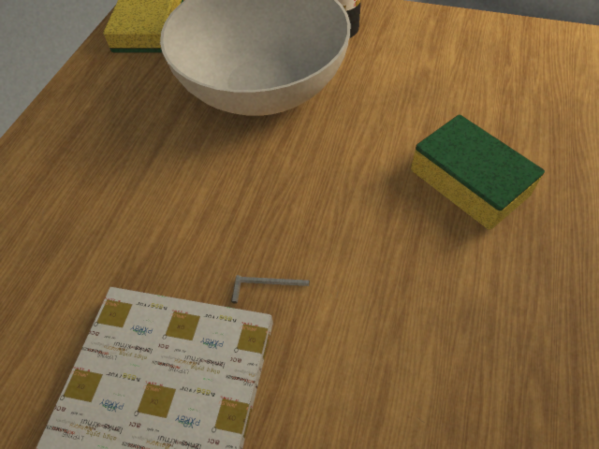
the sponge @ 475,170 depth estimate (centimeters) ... 43.9
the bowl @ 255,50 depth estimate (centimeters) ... 59.5
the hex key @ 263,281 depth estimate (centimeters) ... 42.0
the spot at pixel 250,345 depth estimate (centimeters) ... 37.6
